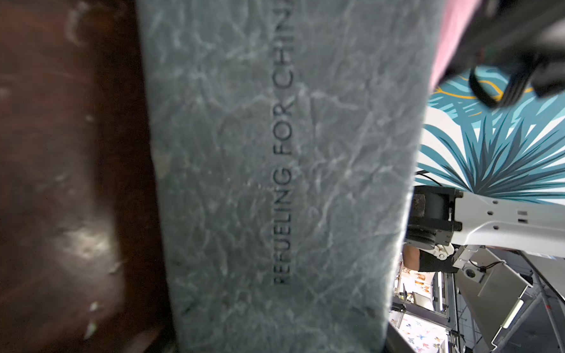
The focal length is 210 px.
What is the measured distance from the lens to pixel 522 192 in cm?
60.1

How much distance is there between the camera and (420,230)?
1.139 feet

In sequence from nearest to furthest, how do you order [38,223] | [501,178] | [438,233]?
[38,223], [438,233], [501,178]

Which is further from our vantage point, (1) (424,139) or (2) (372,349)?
(1) (424,139)

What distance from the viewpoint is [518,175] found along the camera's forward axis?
58.1 cm

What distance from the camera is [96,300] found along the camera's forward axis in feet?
0.20

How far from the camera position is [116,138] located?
0.06 meters

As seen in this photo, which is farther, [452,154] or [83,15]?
[452,154]

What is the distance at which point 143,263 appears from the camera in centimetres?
7.1

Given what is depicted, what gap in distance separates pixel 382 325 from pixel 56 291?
89mm

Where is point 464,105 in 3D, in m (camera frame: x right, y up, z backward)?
(0.437, 0.159, -0.532)

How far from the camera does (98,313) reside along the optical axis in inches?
2.39

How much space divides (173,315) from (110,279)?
21mm

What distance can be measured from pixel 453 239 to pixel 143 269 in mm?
393

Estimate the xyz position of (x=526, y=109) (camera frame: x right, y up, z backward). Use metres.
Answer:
(0.545, 0.140, -0.497)

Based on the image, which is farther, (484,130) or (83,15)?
(484,130)

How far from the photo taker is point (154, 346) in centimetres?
6.3

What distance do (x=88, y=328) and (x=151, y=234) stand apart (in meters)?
0.03

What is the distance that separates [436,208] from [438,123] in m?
0.33

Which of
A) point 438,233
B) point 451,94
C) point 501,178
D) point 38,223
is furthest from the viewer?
point 501,178

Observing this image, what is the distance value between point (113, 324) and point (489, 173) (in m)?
0.82

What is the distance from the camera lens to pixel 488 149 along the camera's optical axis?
22.39 inches

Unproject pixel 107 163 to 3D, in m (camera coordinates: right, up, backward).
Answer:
(-0.049, 0.003, -0.058)
